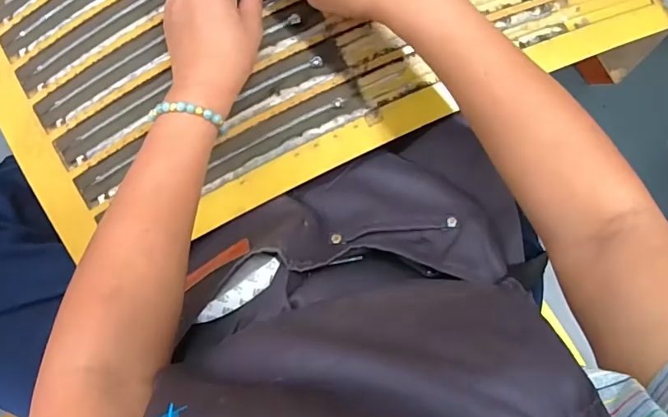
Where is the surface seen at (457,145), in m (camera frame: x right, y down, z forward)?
(0.114, -0.060, 0.458)

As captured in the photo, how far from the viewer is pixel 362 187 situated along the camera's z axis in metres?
0.445

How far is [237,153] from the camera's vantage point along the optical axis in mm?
434

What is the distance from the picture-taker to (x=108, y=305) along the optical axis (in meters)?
0.271

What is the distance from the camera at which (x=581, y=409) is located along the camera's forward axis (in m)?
0.185

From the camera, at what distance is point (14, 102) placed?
39.0 cm

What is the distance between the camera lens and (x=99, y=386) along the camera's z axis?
0.245 m

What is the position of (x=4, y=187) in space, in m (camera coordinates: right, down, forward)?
(-0.327, -0.036, 0.435)

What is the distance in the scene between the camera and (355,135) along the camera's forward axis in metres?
0.443

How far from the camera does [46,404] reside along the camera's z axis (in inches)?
9.13

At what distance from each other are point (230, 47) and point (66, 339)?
0.757 ft

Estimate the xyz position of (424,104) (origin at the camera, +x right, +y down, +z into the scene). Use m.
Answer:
(0.082, -0.096, 0.448)

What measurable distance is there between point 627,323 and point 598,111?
3.532 ft

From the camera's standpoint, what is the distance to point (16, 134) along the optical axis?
39.5 centimetres
